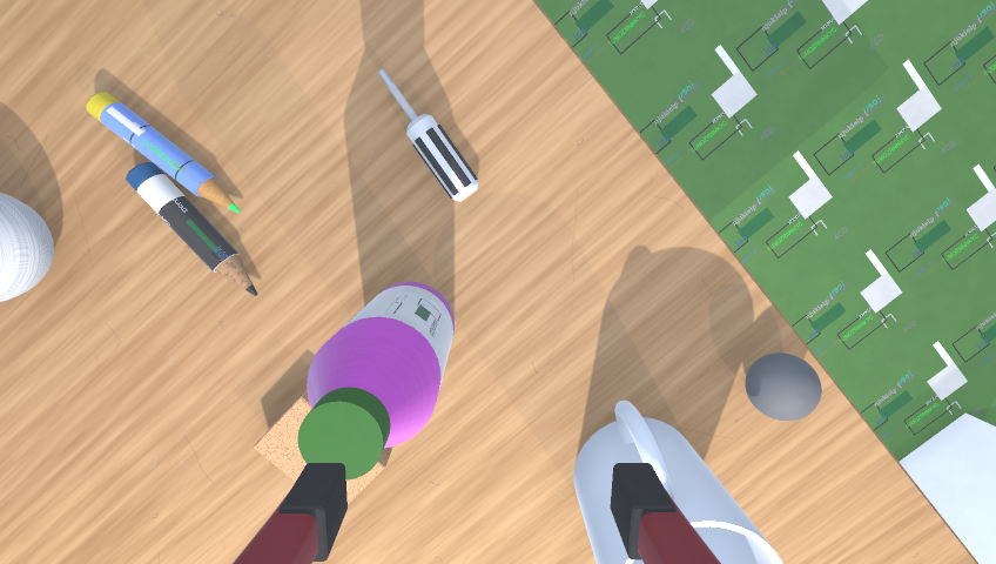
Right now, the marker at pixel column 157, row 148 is 29.0cm from the gripper tips.
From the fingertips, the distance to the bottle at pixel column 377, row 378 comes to 8.3cm.
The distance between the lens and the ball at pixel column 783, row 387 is 30.4cm.
